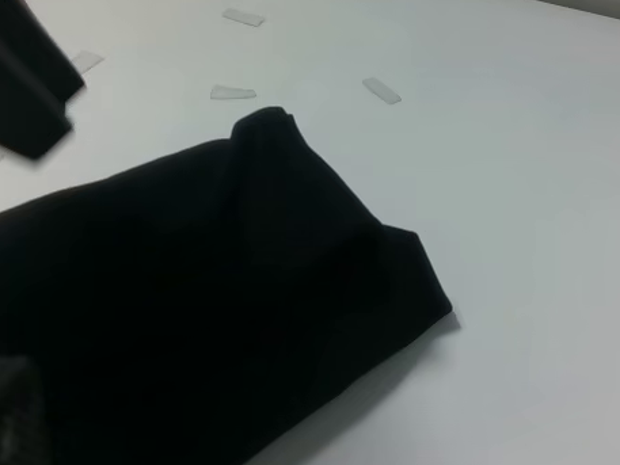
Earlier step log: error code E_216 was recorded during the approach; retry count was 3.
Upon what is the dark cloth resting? The dark cloth is resting on a white surface.
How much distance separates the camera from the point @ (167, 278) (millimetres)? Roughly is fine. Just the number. 425
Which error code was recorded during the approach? E_216
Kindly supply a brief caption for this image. Black fabric on a white surface
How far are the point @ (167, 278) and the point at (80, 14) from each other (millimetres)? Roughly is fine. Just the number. 278
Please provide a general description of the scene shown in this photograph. A piece of black fabric lies on a smooth, white surface, extending in from the left side of the view. Several small, translucent strips are scattered on the surface beyond it. Dark, blurred shapes, possibly parts of the gripper, intrude at the left edge.
